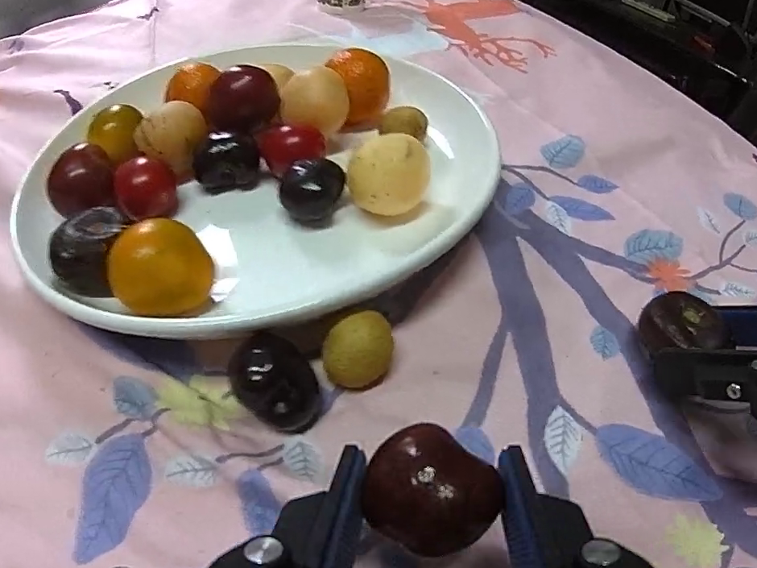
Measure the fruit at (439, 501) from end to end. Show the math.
Actual span: about 3.1 cm
Opposite edges: (375, 453), (482, 534)
Apparent span = sqrt((482 - 375)^2 + (534 - 453)^2) = 134 px
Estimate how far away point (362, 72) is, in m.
0.250
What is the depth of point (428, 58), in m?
0.362
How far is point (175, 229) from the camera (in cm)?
16.3
